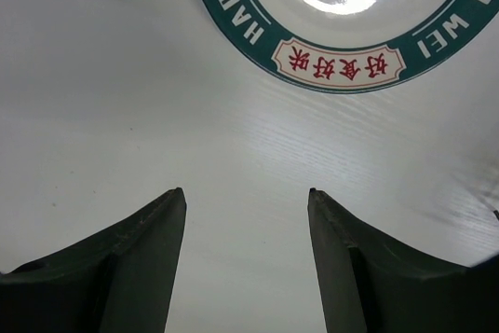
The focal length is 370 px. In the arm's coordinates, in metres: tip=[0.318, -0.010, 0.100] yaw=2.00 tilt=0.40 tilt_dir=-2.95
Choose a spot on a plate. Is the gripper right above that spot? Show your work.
Plate: pixel (342, 10)
Where the gripper would land: (235, 109)
Gap right in the image ≈ 0.063 m
Gap up in the image ≈ 0.060 m
Image right, in the arm's axes = (cos(yaw), sin(yaw)) = (cos(2.00), sin(2.00)) = (-0.416, 0.909)
Image up, in the arm's axes = (-sin(yaw), cos(yaw)) = (-0.909, -0.416)
Move = gap right × image right + gap up × image up = 0.063 × (-0.416, 0.909) + 0.060 × (-0.909, -0.416) = (-0.081, 0.032) m
Target = tip + move = (0.318, -0.010) + (-0.081, 0.032) = (0.237, 0.022) m
Length of the move = √((-0.081)² + 0.032²) = 0.087 m
Lined up (within 0.02 m)? 0.087 ≥ 0.02, so no
